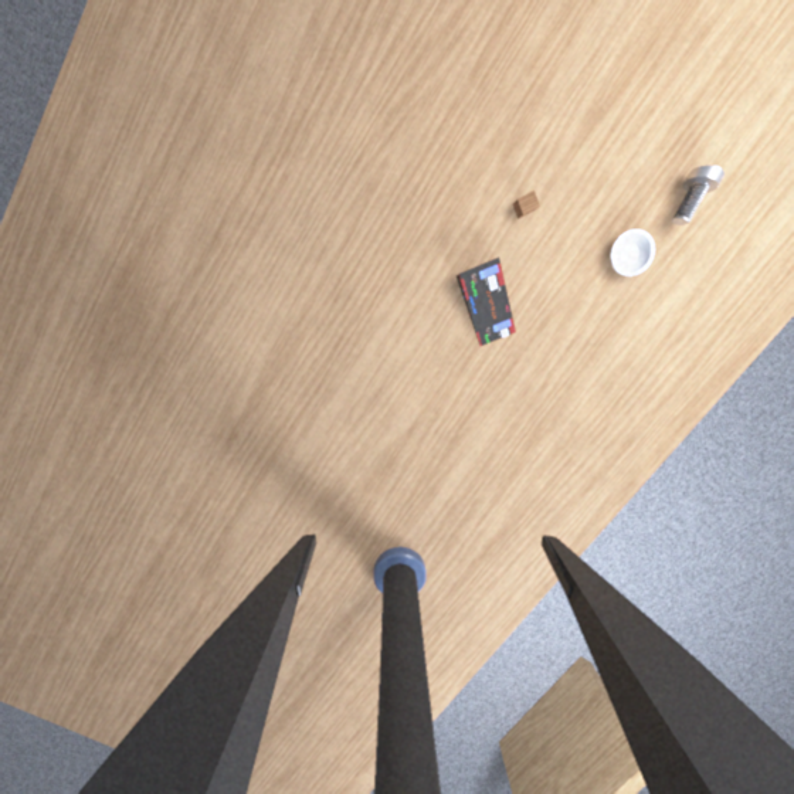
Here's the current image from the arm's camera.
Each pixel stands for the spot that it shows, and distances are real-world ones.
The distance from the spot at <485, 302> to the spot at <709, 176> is 0.31 m.
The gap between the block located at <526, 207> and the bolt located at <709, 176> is 0.18 m.
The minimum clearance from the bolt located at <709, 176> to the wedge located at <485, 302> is 0.24 m.
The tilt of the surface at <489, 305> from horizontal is 13 deg.
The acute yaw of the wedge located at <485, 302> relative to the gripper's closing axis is 69 deg.
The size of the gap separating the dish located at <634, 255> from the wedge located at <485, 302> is 0.15 m.
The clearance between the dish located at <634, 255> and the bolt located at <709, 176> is 0.03 m.
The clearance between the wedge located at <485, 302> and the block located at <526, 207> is 0.06 m.
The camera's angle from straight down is 12 deg.
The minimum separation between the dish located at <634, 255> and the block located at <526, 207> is 0.12 m.
